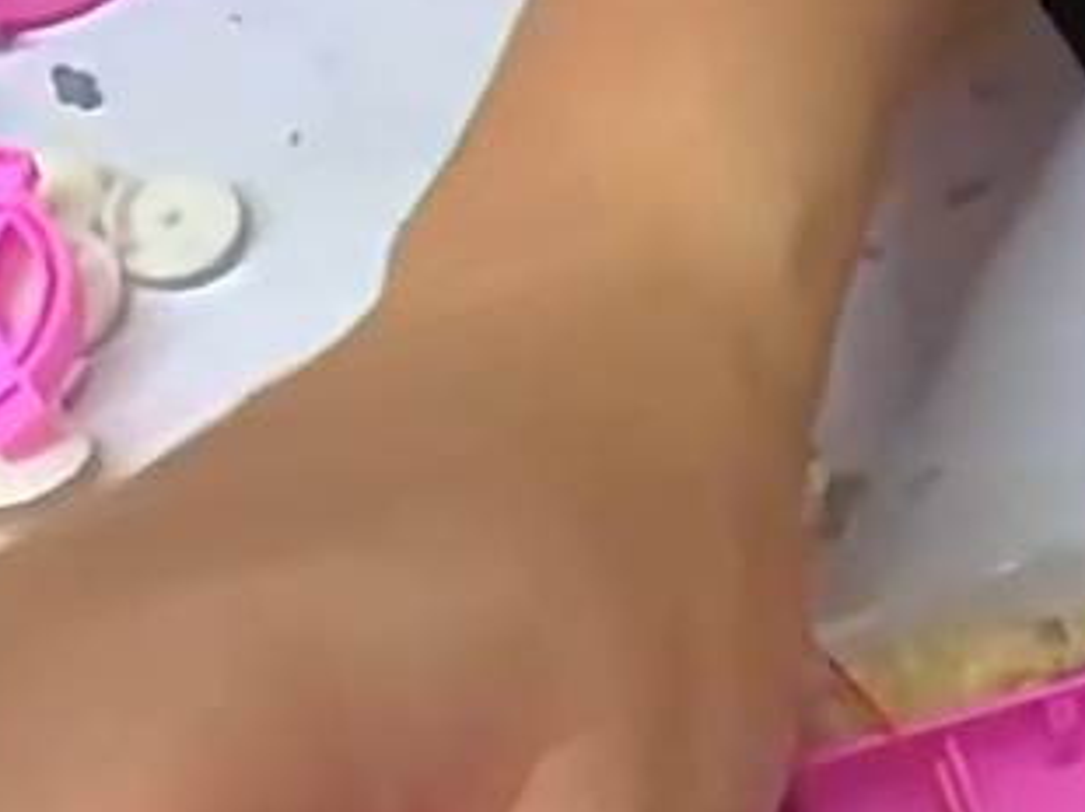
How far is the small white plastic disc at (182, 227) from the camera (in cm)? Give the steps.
Edges: (115, 233), (250, 233)
True size ≈ 2.4 cm
Apparent size = 250 − 115 = 135 px
Focal length ≈ 2020 px
Depth = focal length × true size / apparent size = 2020 × 2.4 / 135 = 35.9 cm
